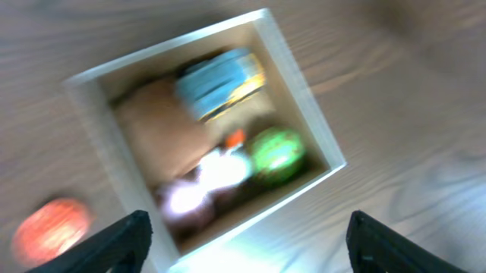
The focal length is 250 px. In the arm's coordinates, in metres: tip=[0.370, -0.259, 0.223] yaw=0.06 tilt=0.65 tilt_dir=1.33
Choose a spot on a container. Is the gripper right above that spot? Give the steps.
Container: at (284, 105)
Going straight down, the gripper lands at: (207, 193)
Gap right in the image ≈ 0.084 m
Gap up in the image ≈ 0.100 m
Image right, in the arm's axes = (cos(yaw), sin(yaw)) = (cos(0.06), sin(0.06)) = (0.998, 0.060)
Image up, in the arm's axes = (-sin(yaw), cos(yaw)) = (-0.060, 0.998)
Move = gap right × image right + gap up × image up = 0.084 × (0.998, 0.060) + 0.100 × (-0.060, 0.998) = (0.078, 0.105) m
New position = tip + move = (0.370, -0.259) + (0.078, 0.105) = (0.448, -0.154) m
Length of the move = √(0.078² + 0.105²) = 0.131 m
Lined up (within 0.02 m)? 0.131 ≥ 0.02, so no
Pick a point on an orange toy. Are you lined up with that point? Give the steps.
Orange toy: at (55, 227)
Going straight down, the gripper lands at: (207, 193)
Gap right in the image ≈ -0.155 m
Gap up in the image ≈ -0.037 m
Image right, in the arm's axes = (cos(yaw), sin(yaw)) = (cos(0.06), sin(0.06)) = (0.998, 0.060)
Image up, in the arm's axes = (-sin(yaw), cos(yaw)) = (-0.060, 0.998)
Move = gap right × image right + gap up × image up = -0.155 × (0.998, 0.060) + (-0.037) × (-0.060, 0.998) = (-0.152, -0.046) m
New position = tip + move = (0.370, -0.259) + (-0.152, -0.046) = (0.218, -0.305) m
Length of the move = √((-0.152)² + (-0.046)²) = 0.159 m
Lined up (within 0.02 m)? 0.159 ≥ 0.02, so no
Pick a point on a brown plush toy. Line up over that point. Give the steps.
Brown plush toy: at (168, 137)
Going straight down, the gripper lands at: (207, 193)
Gap right in the image ≈ -0.042 m
Gap up in the image ≈ 0.056 m
Image right, in the arm's axes = (cos(yaw), sin(yaw)) = (cos(0.06), sin(0.06)) = (0.998, 0.060)
Image up, in the arm's axes = (-sin(yaw), cos(yaw)) = (-0.060, 0.998)
Move = gap right × image right + gap up × image up = -0.042 × (0.998, 0.060) + 0.056 × (-0.060, 0.998) = (-0.045, 0.053) m
New position = tip + move = (0.370, -0.259) + (-0.045, 0.053) = (0.325, -0.206) m
Length of the move = √((-0.045)² + 0.053²) = 0.070 m
Lined up before the move (within 0.02 m)? 0.070 ≥ 0.02, so no
